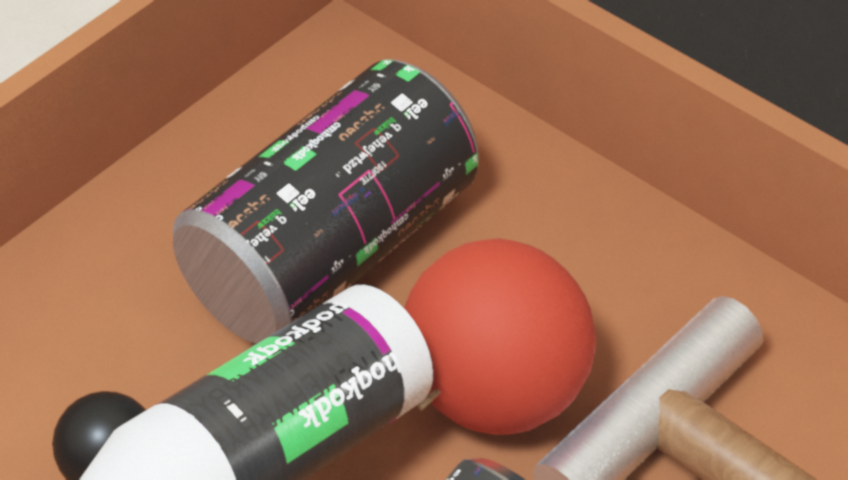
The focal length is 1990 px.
Going straight from the can at <326, 199> to the point at <83, 253> covers 5 inches.
Of the can at <326, 199> and the point at <604, 2>, the lower depth value goes to the can at <326, 199>.
The camera is separated from the point at <500, 66> by 35 inches.
The point at <254, 395> sits 27 inches from the camera.
A straight line from the point at <604, 2> to the point at <254, 395> would be 23 inches long.
